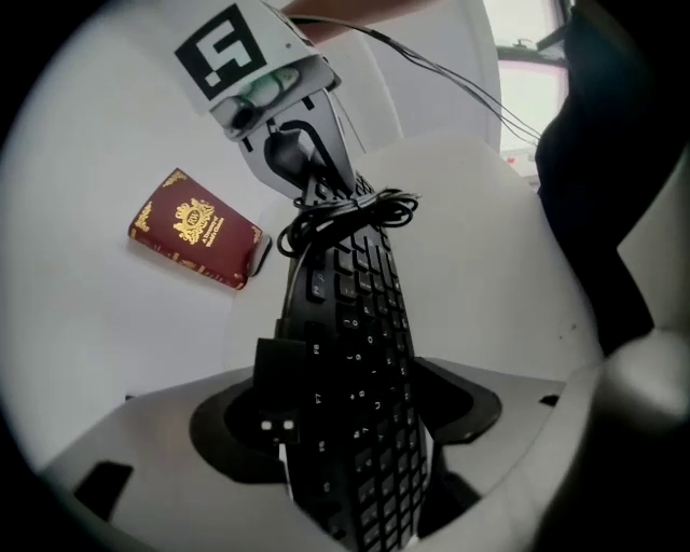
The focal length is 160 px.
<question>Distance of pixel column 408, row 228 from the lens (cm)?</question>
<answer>20.3</answer>
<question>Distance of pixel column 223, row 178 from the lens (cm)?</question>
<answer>40.4</answer>
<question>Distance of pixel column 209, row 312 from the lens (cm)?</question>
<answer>31.8</answer>
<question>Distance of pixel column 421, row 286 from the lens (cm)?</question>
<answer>16.5</answer>
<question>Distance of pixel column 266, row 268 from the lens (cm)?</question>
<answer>34.8</answer>
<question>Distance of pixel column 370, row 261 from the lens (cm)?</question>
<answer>14.1</answer>
